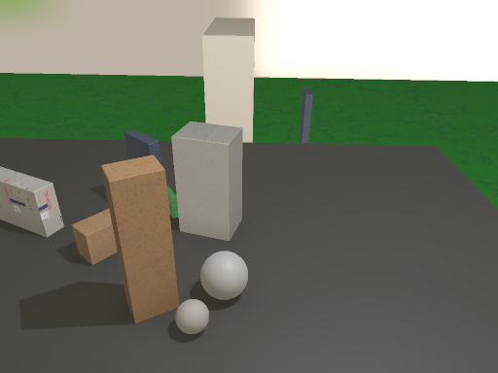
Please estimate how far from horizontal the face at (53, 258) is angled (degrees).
0°

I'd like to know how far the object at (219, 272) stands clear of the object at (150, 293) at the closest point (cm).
3.4 cm

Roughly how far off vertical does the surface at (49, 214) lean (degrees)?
0°

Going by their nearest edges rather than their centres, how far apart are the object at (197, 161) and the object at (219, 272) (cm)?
8.6 cm

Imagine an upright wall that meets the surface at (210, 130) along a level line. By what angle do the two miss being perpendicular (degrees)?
0°

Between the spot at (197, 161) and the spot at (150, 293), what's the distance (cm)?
21.2 cm

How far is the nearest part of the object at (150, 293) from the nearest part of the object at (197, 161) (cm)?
13.0 cm

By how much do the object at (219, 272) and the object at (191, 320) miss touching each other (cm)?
2.0 cm

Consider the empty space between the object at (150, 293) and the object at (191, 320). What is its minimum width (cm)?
2.1 cm

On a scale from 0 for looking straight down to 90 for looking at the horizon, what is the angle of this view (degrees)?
60°

